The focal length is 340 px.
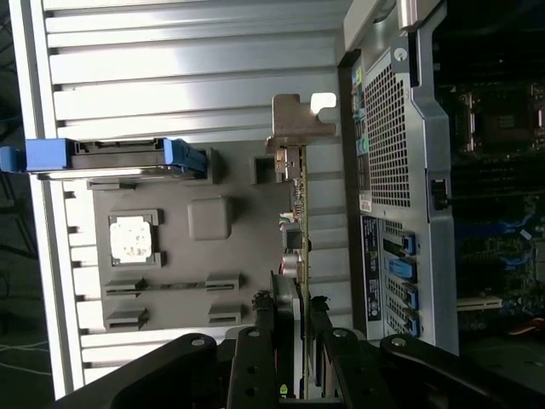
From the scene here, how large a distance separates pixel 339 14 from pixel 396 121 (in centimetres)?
18.8

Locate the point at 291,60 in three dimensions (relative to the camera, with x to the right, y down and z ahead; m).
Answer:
(0.022, -0.165, 0.373)

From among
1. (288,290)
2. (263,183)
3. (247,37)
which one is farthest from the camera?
(247,37)

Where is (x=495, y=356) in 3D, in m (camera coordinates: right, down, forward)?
(0.226, 0.150, 0.336)

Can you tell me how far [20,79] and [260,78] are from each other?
0.268m

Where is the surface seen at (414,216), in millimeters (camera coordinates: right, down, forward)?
(101, 5, 237)

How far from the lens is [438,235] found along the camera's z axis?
0.217 meters

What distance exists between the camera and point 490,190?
1.197ft

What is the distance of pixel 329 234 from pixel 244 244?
0.098 meters

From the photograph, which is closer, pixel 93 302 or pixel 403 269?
pixel 403 269

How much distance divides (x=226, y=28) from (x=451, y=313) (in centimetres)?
35.2

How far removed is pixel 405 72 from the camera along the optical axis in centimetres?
22.6

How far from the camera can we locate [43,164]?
21.7 centimetres

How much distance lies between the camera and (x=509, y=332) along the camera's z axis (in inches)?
13.87

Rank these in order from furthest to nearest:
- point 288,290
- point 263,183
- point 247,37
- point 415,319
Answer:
point 247,37 → point 263,183 → point 415,319 → point 288,290

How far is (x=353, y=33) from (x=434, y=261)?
0.675ft

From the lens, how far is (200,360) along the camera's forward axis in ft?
0.314

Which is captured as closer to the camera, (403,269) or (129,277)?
(403,269)

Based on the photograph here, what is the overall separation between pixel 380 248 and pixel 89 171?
0.291 meters

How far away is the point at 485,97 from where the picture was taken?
36.0cm

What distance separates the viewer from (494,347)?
0.351 m

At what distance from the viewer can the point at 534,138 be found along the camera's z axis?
362mm

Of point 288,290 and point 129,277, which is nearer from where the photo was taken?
point 288,290
